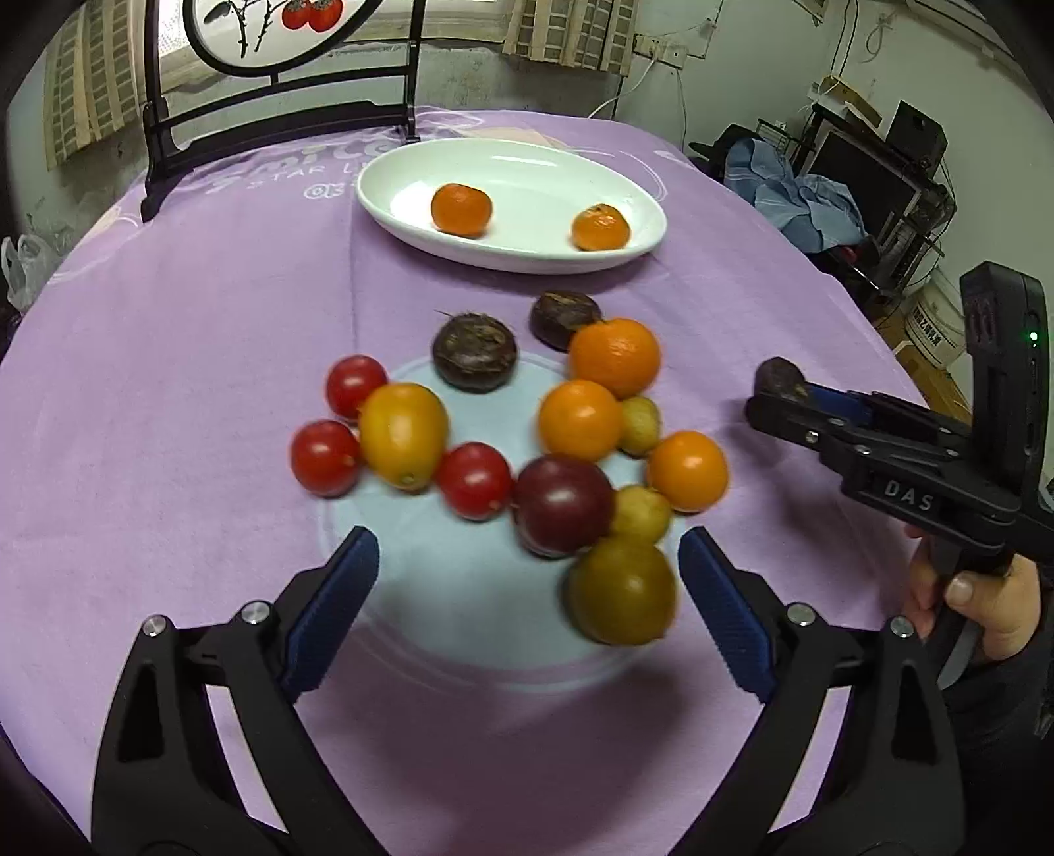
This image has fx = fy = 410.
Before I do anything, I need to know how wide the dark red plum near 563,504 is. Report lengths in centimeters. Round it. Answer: roughly 4cm
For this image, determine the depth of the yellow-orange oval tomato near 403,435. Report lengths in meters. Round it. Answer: roughly 0.14m
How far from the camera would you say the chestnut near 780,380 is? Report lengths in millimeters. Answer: roughly 168mm
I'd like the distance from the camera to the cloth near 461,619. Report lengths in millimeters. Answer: roughly 131mm
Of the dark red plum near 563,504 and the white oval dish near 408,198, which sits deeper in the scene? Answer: the white oval dish
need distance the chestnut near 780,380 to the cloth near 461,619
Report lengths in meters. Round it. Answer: roughly 0.18m
